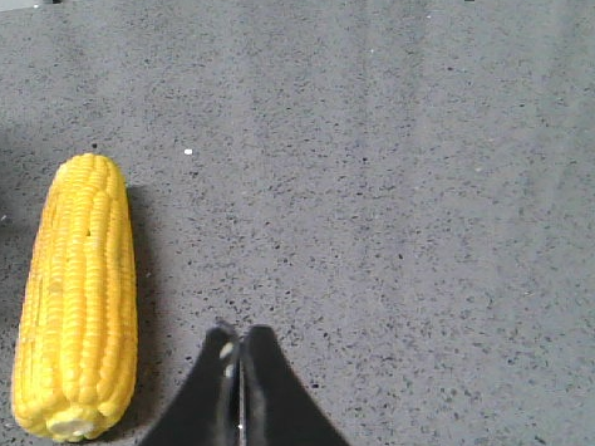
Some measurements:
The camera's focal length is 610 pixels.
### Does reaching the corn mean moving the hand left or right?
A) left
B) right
A

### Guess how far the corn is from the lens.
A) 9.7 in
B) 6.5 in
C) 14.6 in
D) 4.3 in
A

